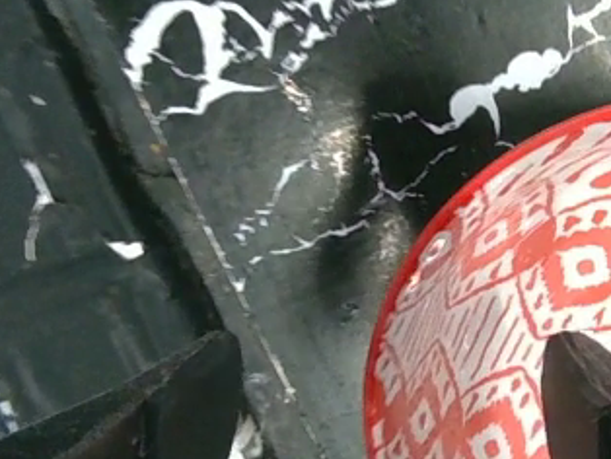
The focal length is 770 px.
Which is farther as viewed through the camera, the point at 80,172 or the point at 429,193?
the point at 80,172

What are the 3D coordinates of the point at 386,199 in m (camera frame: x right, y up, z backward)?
(0.020, 0.007, -0.189)

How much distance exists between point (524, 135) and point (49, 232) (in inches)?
4.99

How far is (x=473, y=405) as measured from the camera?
0.165 metres

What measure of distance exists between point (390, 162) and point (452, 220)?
5.3 centimetres

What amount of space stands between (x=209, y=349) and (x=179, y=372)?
0.050ft

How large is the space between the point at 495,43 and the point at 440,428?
88 millimetres

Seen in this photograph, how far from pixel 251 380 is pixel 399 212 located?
6.2cm

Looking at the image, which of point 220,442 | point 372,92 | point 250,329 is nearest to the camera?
point 220,442

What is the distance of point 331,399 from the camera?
0.668 feet

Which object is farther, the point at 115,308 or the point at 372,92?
the point at 115,308

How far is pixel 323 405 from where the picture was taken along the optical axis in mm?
205

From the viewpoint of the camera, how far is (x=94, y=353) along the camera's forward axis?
22.0 cm

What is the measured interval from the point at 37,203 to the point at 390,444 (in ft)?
0.398

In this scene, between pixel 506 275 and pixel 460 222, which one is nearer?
pixel 460 222

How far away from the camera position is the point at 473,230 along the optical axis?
15.0 centimetres

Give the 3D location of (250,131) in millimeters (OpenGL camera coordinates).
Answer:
(-13, 24, -194)

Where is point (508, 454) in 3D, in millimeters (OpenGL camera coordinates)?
(45, -50, -165)

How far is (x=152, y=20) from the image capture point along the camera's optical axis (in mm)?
195

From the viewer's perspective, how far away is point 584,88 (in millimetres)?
171

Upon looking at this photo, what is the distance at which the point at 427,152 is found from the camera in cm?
18.4

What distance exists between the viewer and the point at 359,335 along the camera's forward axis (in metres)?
0.198

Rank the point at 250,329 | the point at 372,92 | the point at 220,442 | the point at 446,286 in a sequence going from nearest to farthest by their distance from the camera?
the point at 220,442, the point at 446,286, the point at 372,92, the point at 250,329
